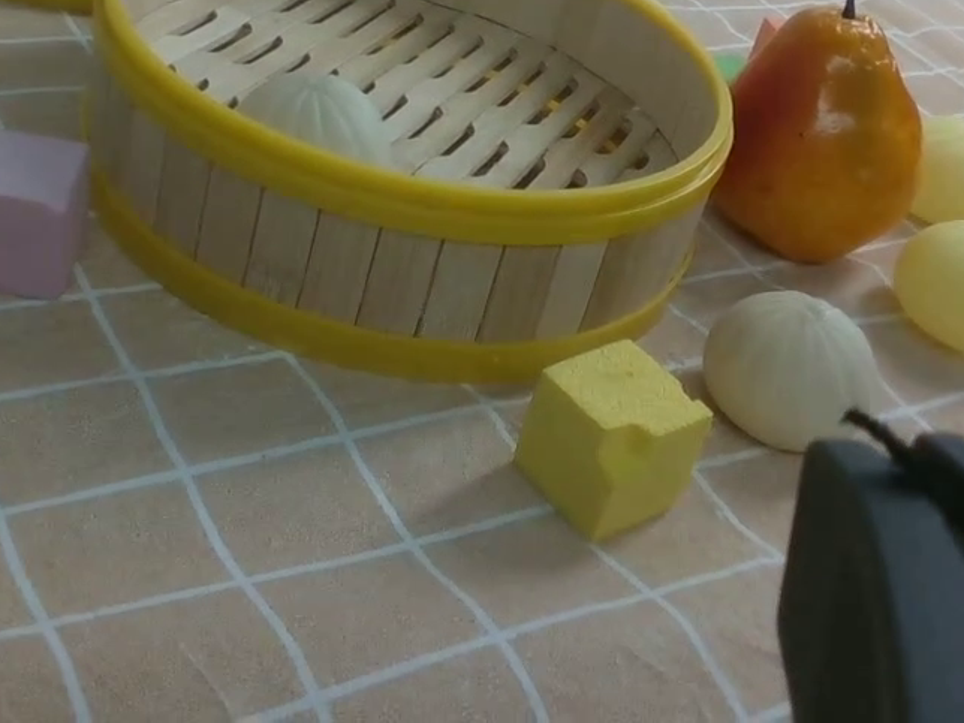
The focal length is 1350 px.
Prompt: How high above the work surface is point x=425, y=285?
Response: around 1.3 inches

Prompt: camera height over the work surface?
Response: around 9.8 inches

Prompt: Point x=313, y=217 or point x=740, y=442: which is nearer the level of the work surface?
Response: point x=740, y=442

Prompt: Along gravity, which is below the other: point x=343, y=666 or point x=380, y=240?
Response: point x=343, y=666

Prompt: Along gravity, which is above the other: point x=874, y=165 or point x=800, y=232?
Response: point x=874, y=165

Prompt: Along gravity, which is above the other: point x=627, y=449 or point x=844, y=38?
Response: point x=844, y=38

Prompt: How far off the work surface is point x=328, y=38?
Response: around 1.0 inches

